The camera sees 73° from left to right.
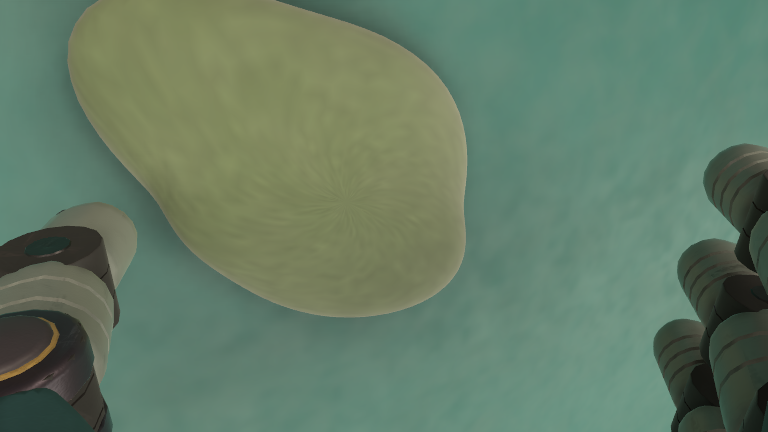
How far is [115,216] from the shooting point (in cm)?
19.8

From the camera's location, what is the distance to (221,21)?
0.246 metres

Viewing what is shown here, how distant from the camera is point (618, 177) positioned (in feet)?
1.633

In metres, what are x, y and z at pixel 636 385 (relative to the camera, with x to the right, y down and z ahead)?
(0.321, 0.215, 0.665)

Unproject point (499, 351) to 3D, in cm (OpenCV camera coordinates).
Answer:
(11.2, 13.2, 50.8)

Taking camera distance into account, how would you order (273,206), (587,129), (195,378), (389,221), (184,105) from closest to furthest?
(184,105) < (273,206) < (389,221) < (195,378) < (587,129)

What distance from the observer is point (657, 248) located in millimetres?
574

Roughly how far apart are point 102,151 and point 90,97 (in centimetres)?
5.6

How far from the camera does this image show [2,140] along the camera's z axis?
0.260 m

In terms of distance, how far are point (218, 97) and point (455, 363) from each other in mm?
335

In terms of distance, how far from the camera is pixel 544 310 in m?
0.518

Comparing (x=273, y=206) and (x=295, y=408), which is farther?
(x=295, y=408)

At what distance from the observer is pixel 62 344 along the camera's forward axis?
0.403 ft

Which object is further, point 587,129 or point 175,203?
point 587,129

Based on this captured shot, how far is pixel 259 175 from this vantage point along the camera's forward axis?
27.0 cm

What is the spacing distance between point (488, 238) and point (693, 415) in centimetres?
27.9

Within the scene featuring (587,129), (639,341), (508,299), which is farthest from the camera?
(639,341)

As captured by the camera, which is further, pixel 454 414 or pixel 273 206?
pixel 454 414

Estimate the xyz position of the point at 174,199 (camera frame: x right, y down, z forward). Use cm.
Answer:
(-10.3, -0.8, 25.7)

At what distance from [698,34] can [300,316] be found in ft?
1.420

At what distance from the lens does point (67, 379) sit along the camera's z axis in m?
0.118

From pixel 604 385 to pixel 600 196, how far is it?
10.42 inches

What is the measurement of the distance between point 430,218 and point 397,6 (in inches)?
5.40
